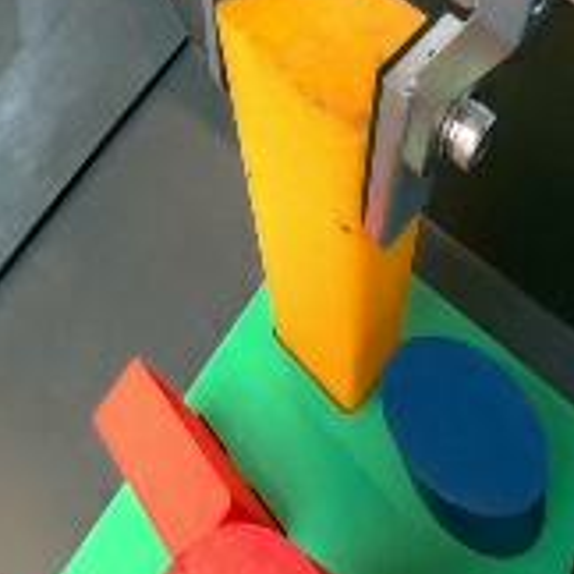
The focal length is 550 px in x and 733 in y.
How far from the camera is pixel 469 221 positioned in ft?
0.945

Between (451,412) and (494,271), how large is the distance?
0.110 meters

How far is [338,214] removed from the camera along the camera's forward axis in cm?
14.5

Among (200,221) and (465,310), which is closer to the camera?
(465,310)

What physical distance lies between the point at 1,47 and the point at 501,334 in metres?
0.384

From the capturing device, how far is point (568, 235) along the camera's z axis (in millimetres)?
243

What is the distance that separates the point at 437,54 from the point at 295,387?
157mm

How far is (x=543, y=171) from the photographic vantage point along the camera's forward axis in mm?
238

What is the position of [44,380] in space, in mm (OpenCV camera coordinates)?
(-159, 46, 366)

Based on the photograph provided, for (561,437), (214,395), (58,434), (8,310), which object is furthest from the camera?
(8,310)

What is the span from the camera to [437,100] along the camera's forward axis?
0.098m

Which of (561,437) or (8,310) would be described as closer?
(561,437)

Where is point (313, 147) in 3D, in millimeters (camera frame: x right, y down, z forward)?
(7, -26, 133)

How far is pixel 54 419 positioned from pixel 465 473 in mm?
263

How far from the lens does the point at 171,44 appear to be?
437mm

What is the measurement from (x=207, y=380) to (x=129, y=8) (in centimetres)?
27.6

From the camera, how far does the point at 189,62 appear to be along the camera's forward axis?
433mm

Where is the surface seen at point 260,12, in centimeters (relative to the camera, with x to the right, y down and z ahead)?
(-0.6, -5.0, 13.1)

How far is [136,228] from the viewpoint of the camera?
0.387 metres

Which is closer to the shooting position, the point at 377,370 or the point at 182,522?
the point at 182,522

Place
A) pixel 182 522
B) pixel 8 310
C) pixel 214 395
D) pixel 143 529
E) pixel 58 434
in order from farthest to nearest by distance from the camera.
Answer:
pixel 8 310 → pixel 58 434 → pixel 214 395 → pixel 143 529 → pixel 182 522

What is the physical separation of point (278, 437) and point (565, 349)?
14.0cm

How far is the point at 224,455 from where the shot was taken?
0.751 ft
